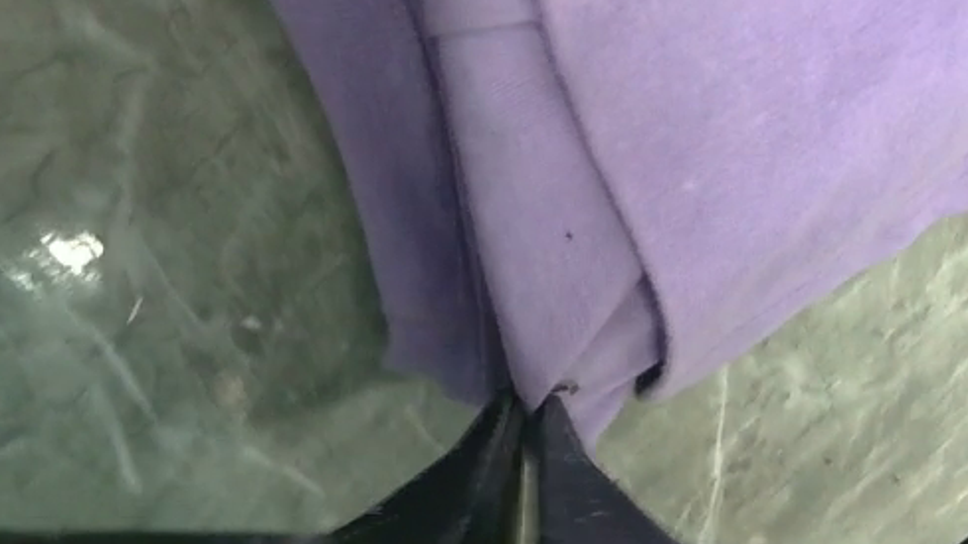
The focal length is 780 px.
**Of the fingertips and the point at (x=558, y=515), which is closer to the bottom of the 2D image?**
the point at (x=558, y=515)

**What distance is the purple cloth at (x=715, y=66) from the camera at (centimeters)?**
12.8

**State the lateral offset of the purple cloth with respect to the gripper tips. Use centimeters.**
right: 3.1

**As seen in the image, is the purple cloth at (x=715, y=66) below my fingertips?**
no

